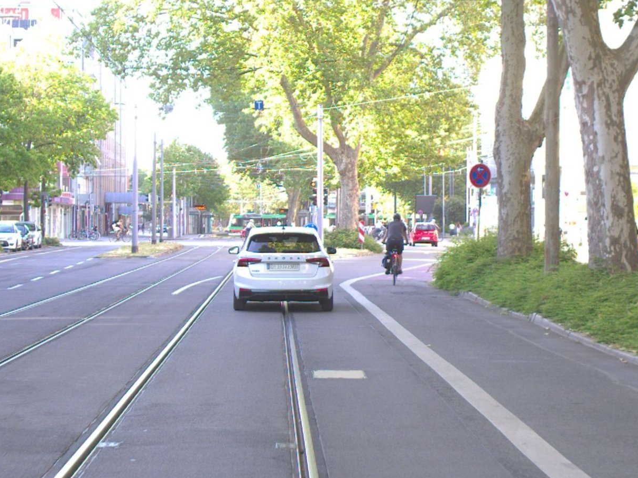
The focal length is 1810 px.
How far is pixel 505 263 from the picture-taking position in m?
37.2

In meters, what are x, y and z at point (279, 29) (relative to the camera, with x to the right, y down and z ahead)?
(-1.73, -9.11, 79.08)

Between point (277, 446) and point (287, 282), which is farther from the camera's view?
point (287, 282)

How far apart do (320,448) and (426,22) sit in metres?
68.5

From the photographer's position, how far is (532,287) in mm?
31277

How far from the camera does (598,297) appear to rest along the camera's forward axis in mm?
25260

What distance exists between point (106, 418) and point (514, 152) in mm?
25074

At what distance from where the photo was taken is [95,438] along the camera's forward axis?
1249 centimetres

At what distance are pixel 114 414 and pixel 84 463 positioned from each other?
276 centimetres

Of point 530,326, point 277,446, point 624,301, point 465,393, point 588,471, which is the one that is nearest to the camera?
point 588,471

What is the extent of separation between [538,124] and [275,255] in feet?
32.7

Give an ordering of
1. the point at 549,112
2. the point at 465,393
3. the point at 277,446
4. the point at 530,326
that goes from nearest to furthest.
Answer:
the point at 277,446 < the point at 465,393 < the point at 530,326 < the point at 549,112

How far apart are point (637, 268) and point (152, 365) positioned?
420 inches

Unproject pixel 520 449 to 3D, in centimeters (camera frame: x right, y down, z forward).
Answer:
(135, 140, 1217)

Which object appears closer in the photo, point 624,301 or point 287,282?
point 624,301

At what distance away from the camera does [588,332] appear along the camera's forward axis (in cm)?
2395

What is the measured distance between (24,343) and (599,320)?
306 inches

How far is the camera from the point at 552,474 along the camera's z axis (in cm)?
1096

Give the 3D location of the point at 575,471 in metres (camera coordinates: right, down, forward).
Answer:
(1.58, 1.42, 11.18)

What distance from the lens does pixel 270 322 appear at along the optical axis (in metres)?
26.4

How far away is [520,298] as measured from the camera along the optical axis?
31616 mm

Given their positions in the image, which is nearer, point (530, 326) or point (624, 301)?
point (624, 301)

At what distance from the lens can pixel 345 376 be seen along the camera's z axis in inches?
690
